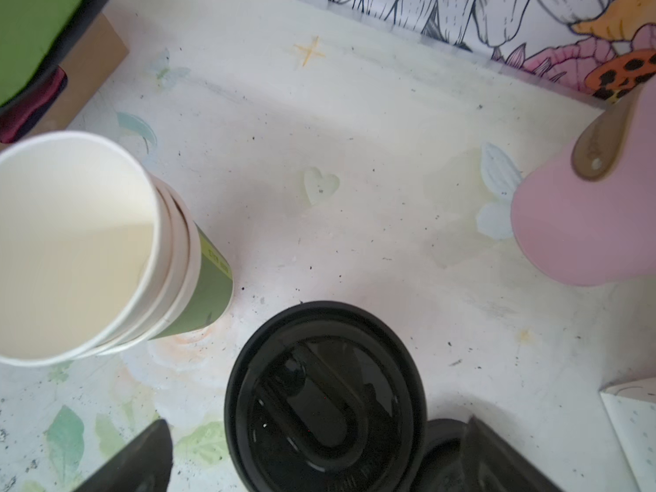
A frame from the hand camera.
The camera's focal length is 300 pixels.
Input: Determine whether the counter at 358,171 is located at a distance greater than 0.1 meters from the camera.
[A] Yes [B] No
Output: [A] Yes
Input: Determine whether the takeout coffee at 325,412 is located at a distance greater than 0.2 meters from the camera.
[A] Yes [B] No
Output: [B] No
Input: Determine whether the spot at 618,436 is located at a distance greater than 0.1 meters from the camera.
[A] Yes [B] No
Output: [A] Yes
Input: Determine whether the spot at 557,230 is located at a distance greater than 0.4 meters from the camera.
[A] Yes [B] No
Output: [B] No
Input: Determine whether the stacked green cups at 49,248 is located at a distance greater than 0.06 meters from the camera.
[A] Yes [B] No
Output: [A] Yes
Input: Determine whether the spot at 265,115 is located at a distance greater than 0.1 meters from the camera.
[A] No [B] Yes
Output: [B] Yes
